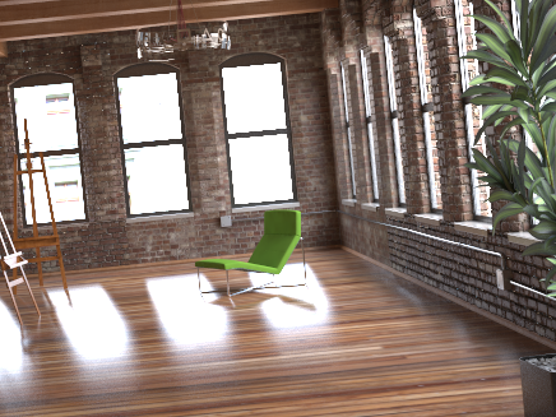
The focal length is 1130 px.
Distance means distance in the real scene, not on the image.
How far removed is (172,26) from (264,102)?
6925mm

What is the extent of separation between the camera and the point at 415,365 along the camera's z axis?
7.22 meters

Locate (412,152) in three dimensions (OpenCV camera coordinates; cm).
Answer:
(130, -55, 1111)

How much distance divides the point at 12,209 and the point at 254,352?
27.2ft

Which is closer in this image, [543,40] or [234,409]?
[543,40]

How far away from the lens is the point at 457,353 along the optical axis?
7483 millimetres

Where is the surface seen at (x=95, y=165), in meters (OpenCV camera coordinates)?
(-2.56, -0.60, 15.62)

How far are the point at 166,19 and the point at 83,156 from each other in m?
2.83

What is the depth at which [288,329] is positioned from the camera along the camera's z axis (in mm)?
9051

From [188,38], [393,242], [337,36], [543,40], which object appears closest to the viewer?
[543,40]

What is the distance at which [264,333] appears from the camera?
896 cm

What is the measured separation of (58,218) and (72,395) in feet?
29.3

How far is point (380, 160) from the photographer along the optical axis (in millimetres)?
12619

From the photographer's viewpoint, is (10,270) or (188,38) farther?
(10,270)

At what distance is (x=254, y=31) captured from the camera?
15748 millimetres

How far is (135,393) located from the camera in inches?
276

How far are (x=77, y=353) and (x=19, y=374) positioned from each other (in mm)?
751

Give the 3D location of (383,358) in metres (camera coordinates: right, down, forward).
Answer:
(0.68, 0.98, 7.51)

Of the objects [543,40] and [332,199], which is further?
[332,199]

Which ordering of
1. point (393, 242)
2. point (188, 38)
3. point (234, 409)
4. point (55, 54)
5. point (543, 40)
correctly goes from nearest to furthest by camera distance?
point (543, 40) < point (234, 409) < point (188, 38) < point (393, 242) < point (55, 54)

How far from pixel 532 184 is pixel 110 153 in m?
11.0

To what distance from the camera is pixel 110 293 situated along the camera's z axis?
12.7 m

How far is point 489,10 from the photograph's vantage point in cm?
817
